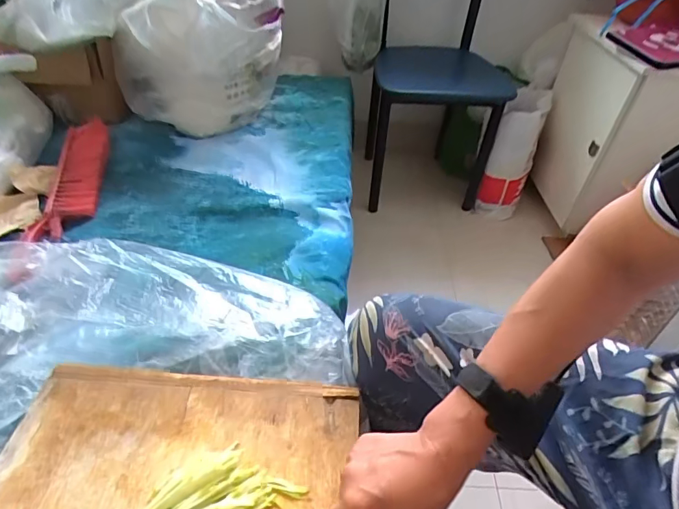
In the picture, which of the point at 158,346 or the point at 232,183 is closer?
the point at 158,346

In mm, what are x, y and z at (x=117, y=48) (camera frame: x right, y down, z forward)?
(-435, -403, 894)

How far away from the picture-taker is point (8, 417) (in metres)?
0.514

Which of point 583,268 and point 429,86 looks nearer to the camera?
point 583,268

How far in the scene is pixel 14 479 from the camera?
1.471ft

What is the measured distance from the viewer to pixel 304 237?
774mm

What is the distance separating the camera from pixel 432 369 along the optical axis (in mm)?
491

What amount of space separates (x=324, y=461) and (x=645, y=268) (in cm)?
35.5

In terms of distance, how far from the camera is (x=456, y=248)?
147.8cm

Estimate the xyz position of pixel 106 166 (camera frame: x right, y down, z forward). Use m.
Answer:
(-0.451, -0.170, 0.883)

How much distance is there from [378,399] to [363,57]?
1.082 meters

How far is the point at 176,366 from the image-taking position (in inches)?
22.71

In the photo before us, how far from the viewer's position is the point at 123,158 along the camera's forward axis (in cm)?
91.1

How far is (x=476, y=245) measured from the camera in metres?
1.473

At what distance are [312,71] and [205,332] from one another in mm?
1253

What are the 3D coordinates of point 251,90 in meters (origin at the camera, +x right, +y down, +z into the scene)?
(-0.196, -0.365, 1.015)

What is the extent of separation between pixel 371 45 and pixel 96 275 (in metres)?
1.032

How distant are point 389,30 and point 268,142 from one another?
824mm

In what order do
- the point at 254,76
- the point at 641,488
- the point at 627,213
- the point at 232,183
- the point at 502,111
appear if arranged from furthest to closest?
the point at 502,111 → the point at 254,76 → the point at 232,183 → the point at 641,488 → the point at 627,213

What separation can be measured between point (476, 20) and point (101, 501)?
1593 millimetres

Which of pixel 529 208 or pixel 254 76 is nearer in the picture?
pixel 254 76

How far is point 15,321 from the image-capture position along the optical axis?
57.6 cm

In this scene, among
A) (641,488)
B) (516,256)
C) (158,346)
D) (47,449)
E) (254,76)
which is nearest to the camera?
(641,488)
